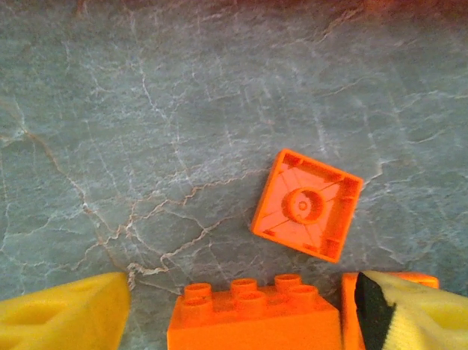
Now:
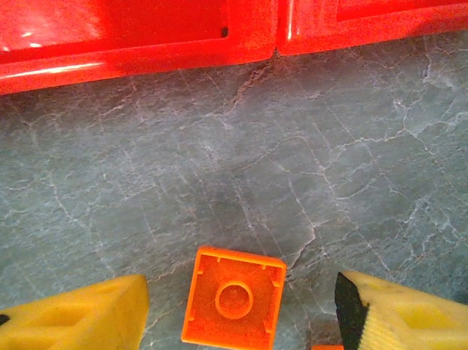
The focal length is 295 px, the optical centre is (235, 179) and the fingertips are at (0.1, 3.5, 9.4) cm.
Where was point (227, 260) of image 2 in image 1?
[308, 165]
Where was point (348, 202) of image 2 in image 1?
[416, 147]
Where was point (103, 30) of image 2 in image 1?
out of view
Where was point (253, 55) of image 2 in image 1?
out of view
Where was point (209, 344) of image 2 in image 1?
[281, 242]
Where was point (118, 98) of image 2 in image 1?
[218, 7]
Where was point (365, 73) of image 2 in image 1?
[446, 34]
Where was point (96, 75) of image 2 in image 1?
out of view
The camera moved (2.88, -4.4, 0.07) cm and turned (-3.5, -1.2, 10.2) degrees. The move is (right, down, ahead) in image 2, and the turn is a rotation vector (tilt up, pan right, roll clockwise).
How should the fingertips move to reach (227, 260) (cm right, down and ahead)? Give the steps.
Same point in image 1: (308, 165)
Lens distortion: small
With the camera's turn undone = (308, 165) rotated by (3.5, 1.2, -10.2) degrees = (310, 133)
Disparity in y = 133 - 260 = -127 px
Pixels from centre = 133 - 179 = -46 px
Depth = (focal length * move down - pixels from centre * move ahead) / disparity = (295 * (-4.4) - (-46) * 0.07) / (-127) = (-1298 - (-3.22)) / (-127) = -1294.78 / (-127) = 10.2 cm
Right of the camera = (x - centre x) * depth / focal length = (227 - 235) * 10.2 / 295 = -0.3 cm
Down from the camera = (y - centre y) * depth / focal length = (260 - 179) * 10.2 / 295 = 2.8 cm
Offset = (right, down, depth) - fingertips = (-0.3, 2.8, 10.2) - (0.1, 3.5, 9.4) = (-0.4, -0.7, 0.8) cm
Between the fingers? maybe
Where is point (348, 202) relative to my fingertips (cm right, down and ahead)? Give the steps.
Same point in image 1: (416, 147)
Lens distortion: small
With the camera's turn undone = (416, 147) rotated by (3.5, 1.2, -10.2) degrees = (416, 95)
Disparity in y = 95 - 202 = -107 px
Pixels from centre = 95 - 179 = -84 px
Depth = (focal length * move down - pixels from centre * move ahead) / disparity = (295 * (-4.4) - (-84) * 0.07) / (-107) = (-1298 - (-5.88)) / (-107) = -1292.12 / (-107) = 12.1 cm
Right of the camera = (x - centre x) * depth / focal length = (348 - 235) * 12.1 / 295 = 4.6 cm
Down from the camera = (y - centre y) * depth / focal length = (202 - 179) * 12.1 / 295 = 0.9 cm
Offset = (right, down, depth) - fingertips = (4.6, 0.9, 12.1) - (0.1, 3.5, 9.4) = (4.5, -2.6, 2.7) cm
Between the fingers? no
